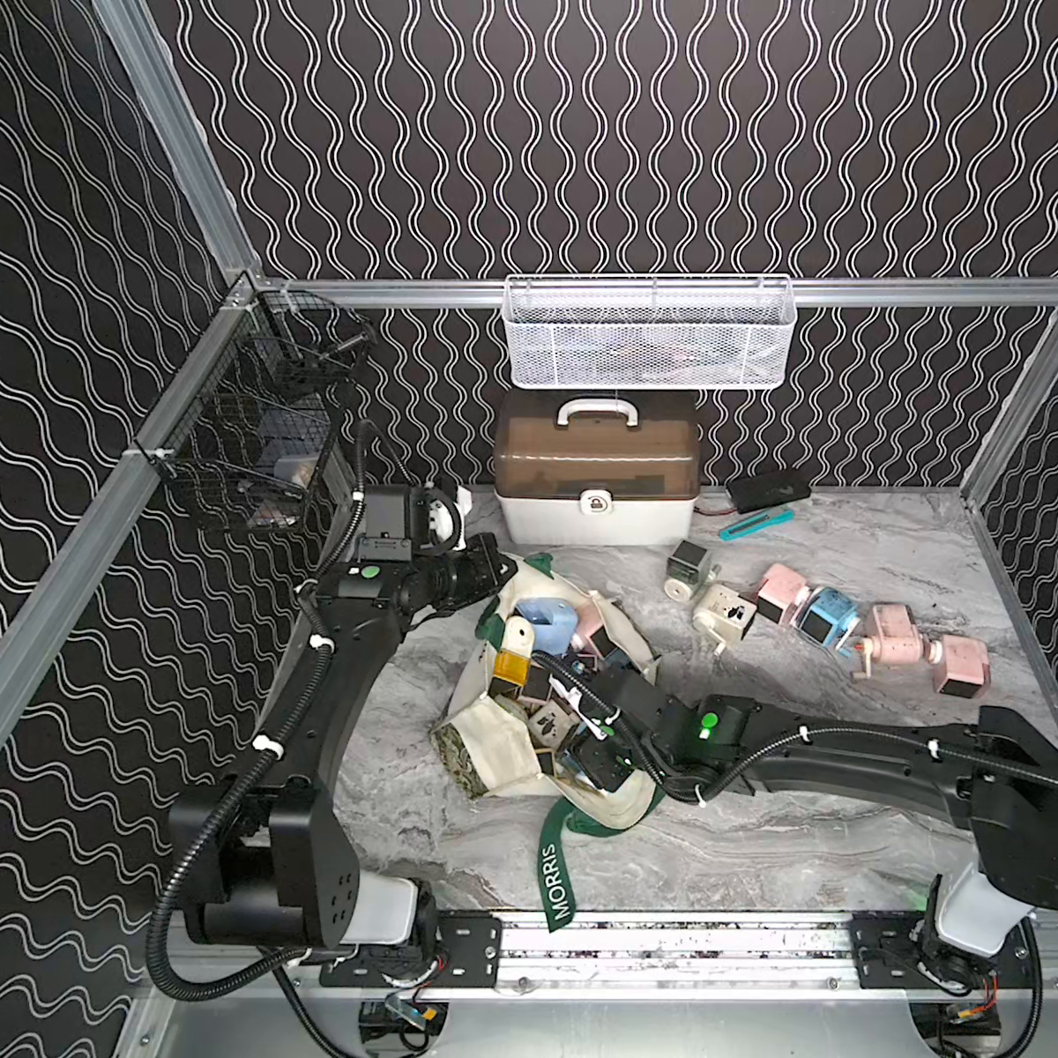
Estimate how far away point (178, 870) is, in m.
0.38
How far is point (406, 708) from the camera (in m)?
0.96
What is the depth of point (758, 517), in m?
1.18
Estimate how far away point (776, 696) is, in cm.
97.0
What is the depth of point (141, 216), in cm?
74.8
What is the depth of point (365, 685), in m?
0.54
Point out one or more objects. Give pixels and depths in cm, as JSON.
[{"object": "cream white pencil sharpener", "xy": [721, 614], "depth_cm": 100.3}, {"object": "green pencil sharpener", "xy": [688, 565], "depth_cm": 101.5}, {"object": "black wire basket", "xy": [245, 443], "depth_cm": 95.3}, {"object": "white wire mesh basket", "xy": [695, 331], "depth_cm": 103.5}, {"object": "teal utility knife", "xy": [748, 525], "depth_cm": 117.0}, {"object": "brown lid white toolbox", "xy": [592, 467], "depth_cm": 108.6}]
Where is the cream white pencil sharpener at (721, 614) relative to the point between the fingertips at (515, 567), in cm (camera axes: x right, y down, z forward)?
28.6, 7.3, 16.9
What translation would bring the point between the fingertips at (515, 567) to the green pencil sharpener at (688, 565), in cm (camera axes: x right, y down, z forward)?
23.6, -0.1, 18.1
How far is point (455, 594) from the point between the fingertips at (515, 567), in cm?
12.8
